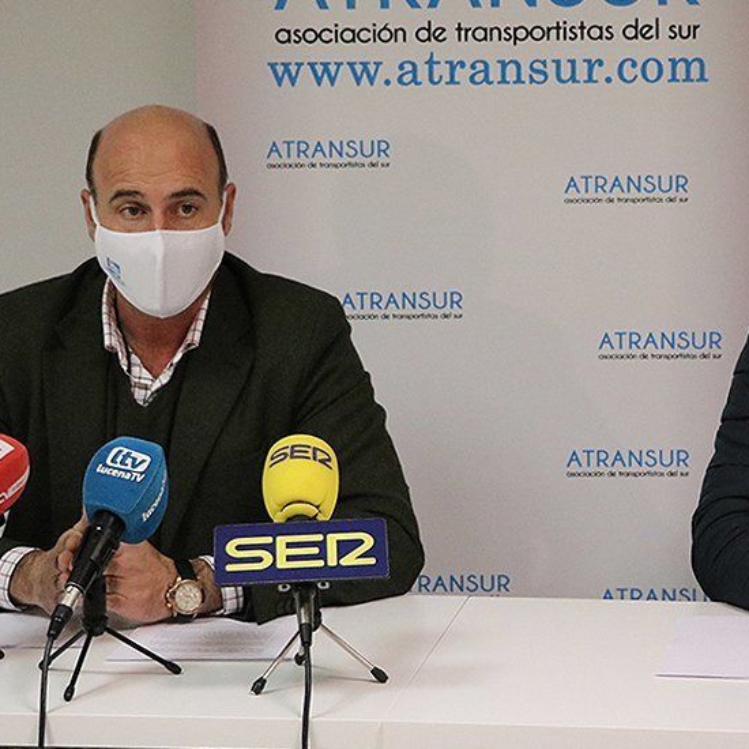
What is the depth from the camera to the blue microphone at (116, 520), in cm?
205.8
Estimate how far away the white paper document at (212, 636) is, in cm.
233.0
